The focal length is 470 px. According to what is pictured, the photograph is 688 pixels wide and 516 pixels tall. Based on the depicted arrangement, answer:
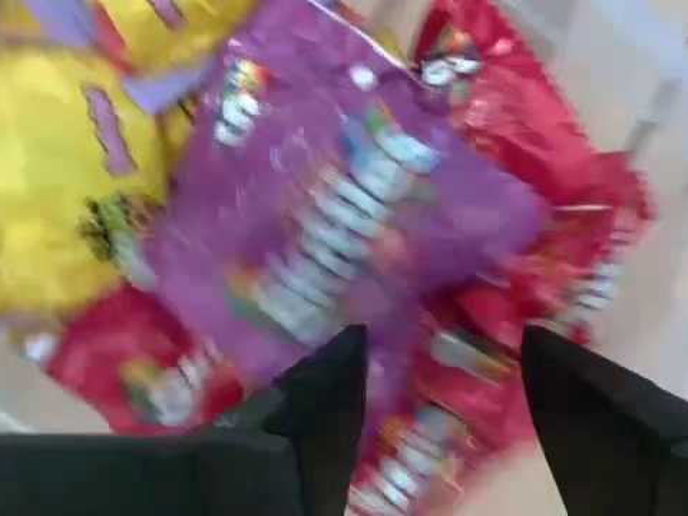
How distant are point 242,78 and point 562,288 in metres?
0.107

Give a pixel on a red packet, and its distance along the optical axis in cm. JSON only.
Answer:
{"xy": [449, 359], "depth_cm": 12.7}

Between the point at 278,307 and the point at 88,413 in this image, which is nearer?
the point at 278,307

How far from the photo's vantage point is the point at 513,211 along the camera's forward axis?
0.395 feet

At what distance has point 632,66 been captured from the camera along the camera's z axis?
0.211m

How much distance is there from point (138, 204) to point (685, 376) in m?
0.247

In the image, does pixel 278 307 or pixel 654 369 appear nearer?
pixel 278 307

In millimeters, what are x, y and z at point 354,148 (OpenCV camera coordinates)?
(3, -29, 125)

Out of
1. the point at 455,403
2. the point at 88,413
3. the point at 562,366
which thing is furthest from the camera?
the point at 88,413

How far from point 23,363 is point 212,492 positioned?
19.2 centimetres

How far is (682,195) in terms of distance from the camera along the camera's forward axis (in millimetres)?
210

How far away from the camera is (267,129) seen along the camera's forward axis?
0.438 feet

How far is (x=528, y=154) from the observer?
0.126m

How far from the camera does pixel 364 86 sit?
12.8cm

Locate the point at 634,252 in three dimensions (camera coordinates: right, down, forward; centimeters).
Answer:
(13.8, -0.2, 20.8)

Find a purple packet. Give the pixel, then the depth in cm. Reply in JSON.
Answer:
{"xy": [343, 215], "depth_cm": 12.7}

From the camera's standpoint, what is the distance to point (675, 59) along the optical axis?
212 millimetres

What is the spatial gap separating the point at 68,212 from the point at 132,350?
1.74 inches

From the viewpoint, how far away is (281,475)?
57mm
